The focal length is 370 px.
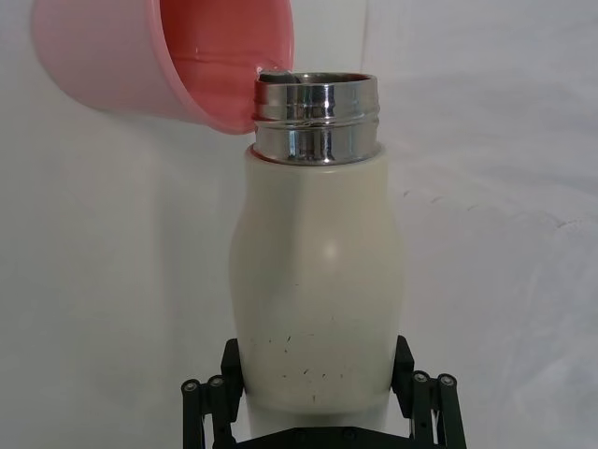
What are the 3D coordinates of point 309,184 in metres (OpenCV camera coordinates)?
(0.002, -0.013, 0.106)

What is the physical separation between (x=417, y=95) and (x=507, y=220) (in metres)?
0.151

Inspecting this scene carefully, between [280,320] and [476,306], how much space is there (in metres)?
0.310

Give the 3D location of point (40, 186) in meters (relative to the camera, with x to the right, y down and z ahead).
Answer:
(-0.110, -0.018, 0.153)

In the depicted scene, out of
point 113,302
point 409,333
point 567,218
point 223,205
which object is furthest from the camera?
point 409,333

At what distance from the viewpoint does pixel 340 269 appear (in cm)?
11.4

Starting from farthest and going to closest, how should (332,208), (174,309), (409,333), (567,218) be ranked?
(409,333)
(567,218)
(174,309)
(332,208)

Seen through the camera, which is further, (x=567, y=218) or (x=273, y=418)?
(x=567, y=218)

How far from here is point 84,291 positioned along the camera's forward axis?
0.578 feet

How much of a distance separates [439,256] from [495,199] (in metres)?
0.078

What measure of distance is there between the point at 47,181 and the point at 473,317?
0.372 m

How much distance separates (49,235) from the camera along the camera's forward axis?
159mm

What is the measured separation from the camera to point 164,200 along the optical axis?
0.208 metres

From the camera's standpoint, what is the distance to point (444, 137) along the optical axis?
1.192ft

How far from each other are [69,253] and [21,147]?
0.049 m

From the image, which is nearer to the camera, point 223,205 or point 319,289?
point 319,289

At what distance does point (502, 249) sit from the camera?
35.0 centimetres

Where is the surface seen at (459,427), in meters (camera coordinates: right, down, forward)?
(0.056, 0.070, 0.129)

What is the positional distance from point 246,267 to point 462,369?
34.8 cm

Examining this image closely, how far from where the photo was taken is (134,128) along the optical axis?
0.185m

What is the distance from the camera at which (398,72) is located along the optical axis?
378 mm

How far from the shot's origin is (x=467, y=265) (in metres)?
0.368

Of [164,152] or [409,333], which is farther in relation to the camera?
[409,333]
